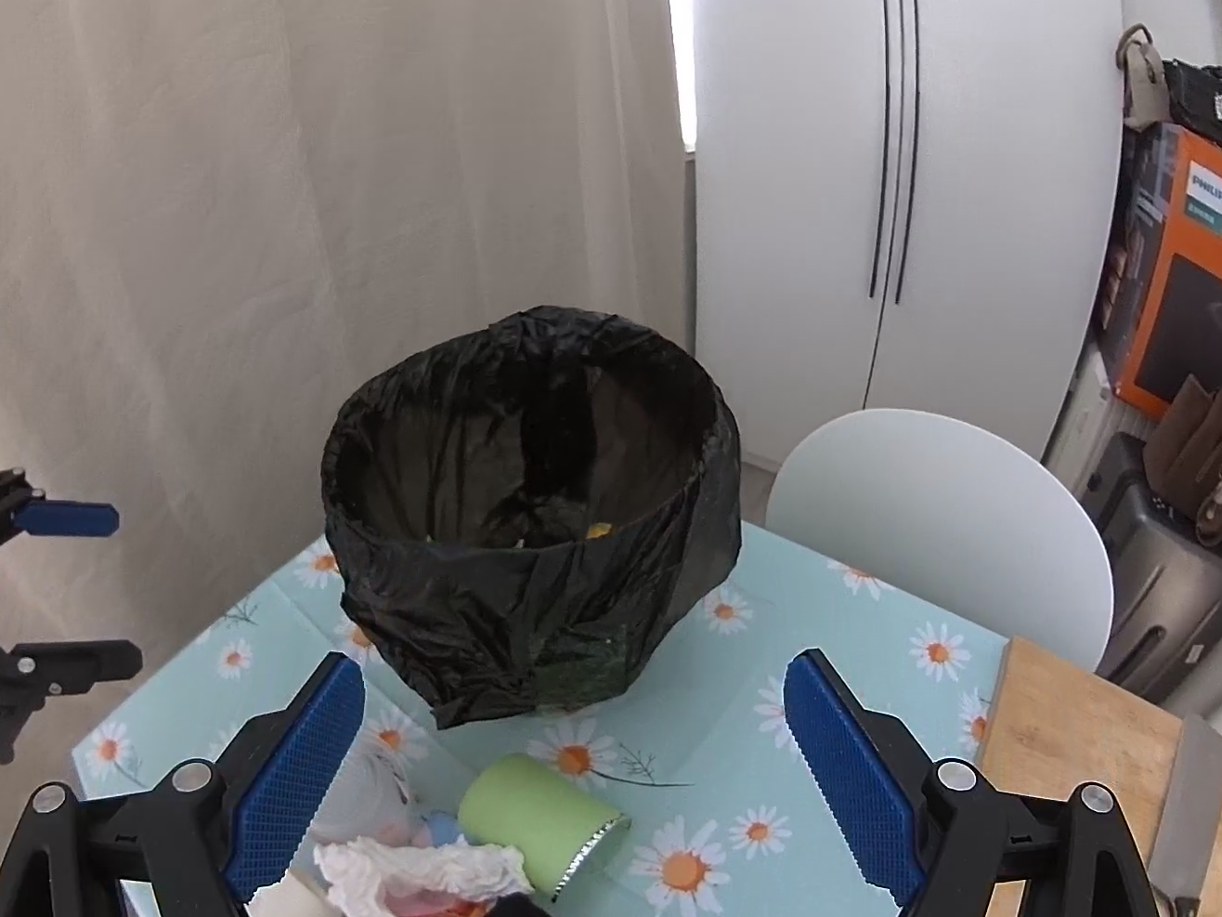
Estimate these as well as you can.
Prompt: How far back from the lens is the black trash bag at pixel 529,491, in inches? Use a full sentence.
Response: From the lens, the black trash bag at pixel 529,491 is about 19.8 inches away.

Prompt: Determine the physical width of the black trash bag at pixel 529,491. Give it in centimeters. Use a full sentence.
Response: Side to side, the width of the black trash bag at pixel 529,491 is about 22.0 centimeters.

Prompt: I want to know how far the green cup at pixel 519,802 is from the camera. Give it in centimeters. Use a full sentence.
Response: The camera sees the green cup at pixel 519,802 at a depth of 28.8 centimeters.

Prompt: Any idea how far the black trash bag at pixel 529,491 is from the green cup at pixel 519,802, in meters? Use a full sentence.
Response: The Euclidean distance from the black trash bag at pixel 529,491 to the green cup at pixel 519,802 measures 0.278 meters.

